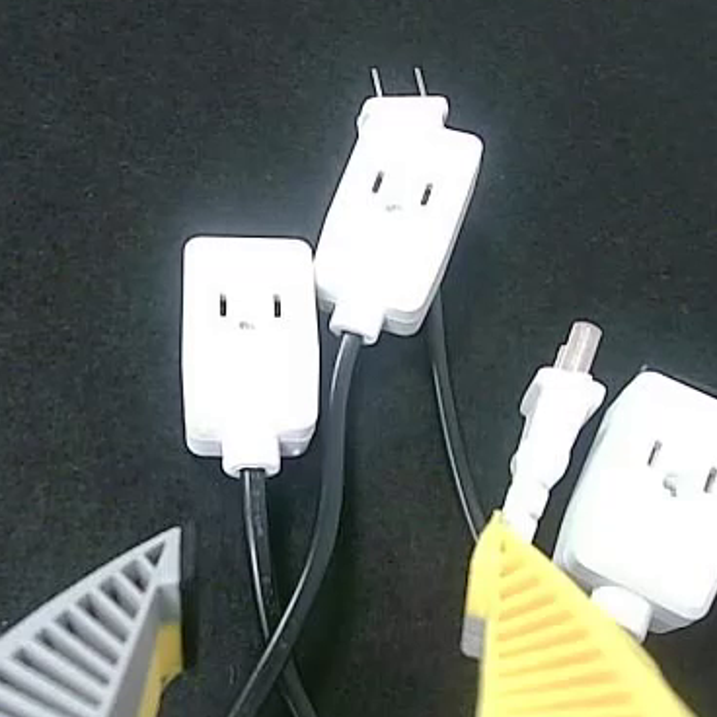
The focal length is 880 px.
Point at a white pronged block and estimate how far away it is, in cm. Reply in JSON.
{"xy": [400, 211], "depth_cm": 20.6}
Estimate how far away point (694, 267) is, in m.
0.234
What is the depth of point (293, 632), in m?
0.175
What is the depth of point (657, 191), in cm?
24.6
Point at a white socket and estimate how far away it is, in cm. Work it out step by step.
Location: (252, 345)
Edges: (182, 356), (320, 356)
Size in the image = 320 − 182 = 138 px
True size ≈ 3.0 cm
Depth = focal length × true size ÷ size in the image = 880 × 3.0 ÷ 138 = 19.1 cm
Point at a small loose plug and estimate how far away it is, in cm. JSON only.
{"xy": [560, 398], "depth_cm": 19.0}
